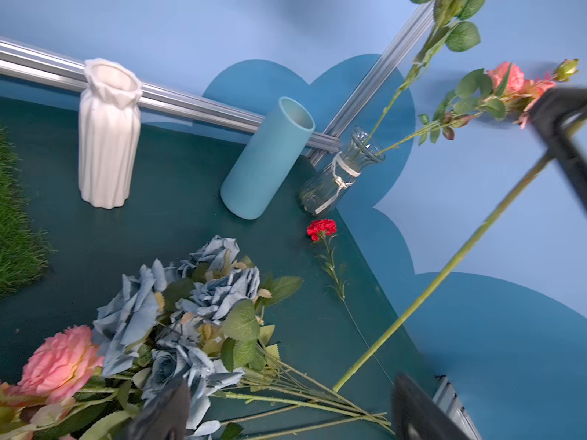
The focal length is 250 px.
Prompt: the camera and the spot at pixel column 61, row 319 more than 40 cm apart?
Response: no

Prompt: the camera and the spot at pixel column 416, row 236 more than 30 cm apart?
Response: yes

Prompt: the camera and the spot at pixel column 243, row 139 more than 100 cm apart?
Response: no

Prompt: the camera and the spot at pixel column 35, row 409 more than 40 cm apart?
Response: no

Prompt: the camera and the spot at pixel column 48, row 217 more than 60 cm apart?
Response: no

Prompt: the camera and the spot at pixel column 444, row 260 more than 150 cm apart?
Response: no

